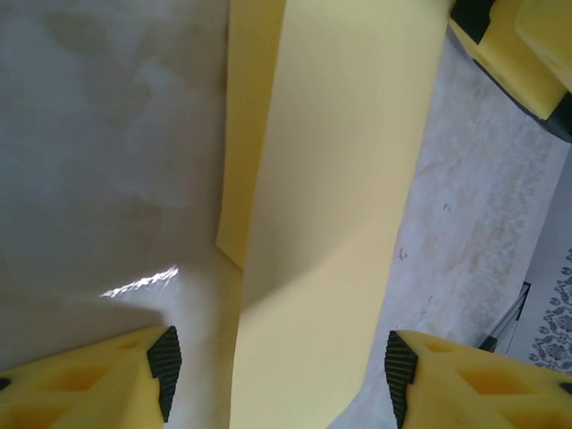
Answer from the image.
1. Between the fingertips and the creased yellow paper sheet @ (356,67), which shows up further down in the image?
the fingertips
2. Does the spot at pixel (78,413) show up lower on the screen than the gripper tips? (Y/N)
Y
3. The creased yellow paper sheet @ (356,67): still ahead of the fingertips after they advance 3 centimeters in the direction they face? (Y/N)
Y
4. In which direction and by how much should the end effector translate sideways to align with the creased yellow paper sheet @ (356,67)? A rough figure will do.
right 1 inch
